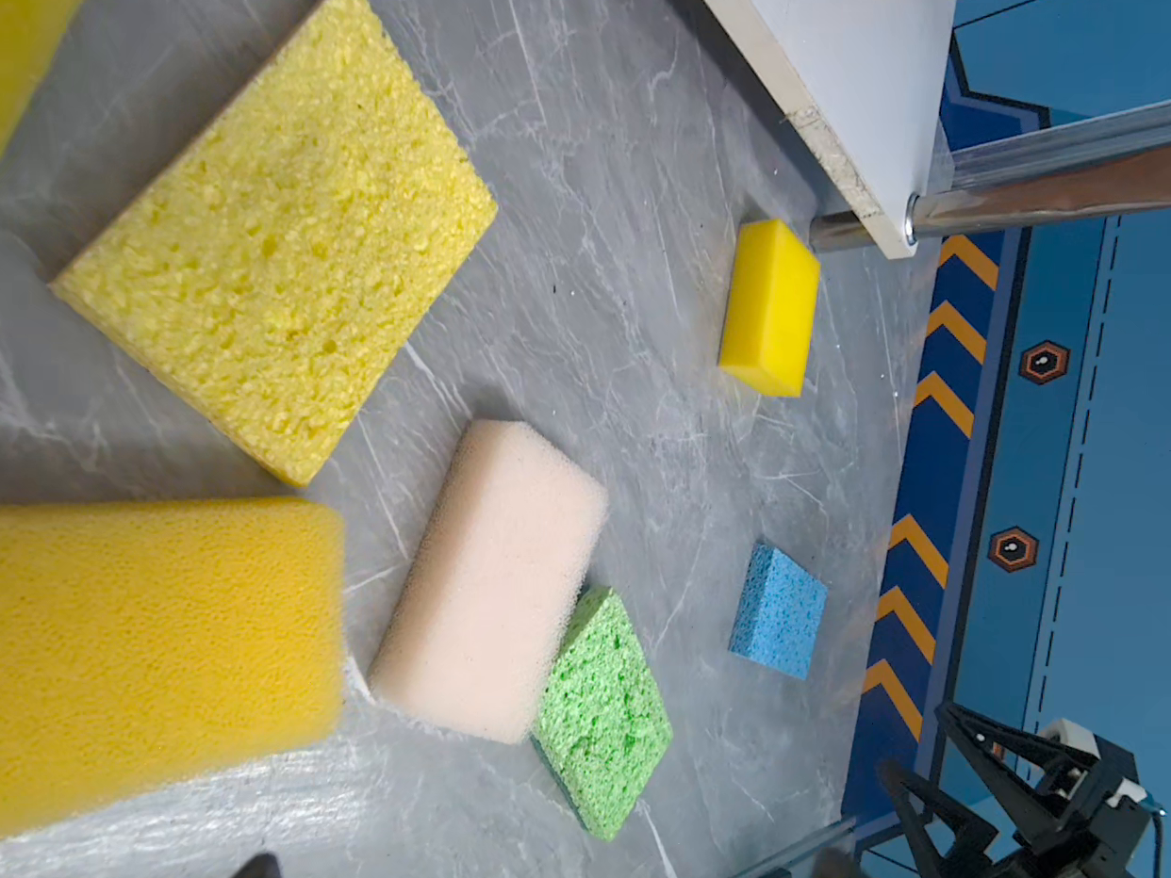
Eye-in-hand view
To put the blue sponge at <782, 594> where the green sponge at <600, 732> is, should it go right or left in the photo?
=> left
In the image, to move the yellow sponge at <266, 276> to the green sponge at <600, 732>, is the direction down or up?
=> down
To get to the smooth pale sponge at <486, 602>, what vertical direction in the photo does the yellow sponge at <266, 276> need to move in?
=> down
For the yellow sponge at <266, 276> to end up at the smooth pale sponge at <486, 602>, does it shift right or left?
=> right
